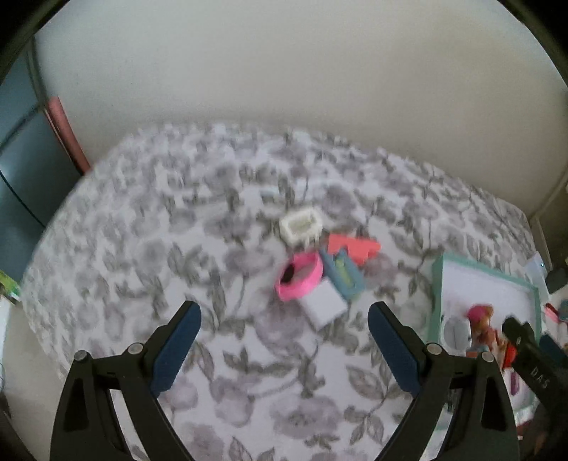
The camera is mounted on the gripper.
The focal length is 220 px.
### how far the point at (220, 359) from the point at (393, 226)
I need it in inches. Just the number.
11.7

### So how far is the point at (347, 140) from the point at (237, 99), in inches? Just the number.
11.4

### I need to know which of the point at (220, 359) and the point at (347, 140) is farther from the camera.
point at (347, 140)

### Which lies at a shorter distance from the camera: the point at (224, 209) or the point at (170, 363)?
point at (170, 363)

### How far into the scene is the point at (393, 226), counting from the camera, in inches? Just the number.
11.8

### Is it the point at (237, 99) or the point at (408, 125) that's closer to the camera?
point at (408, 125)

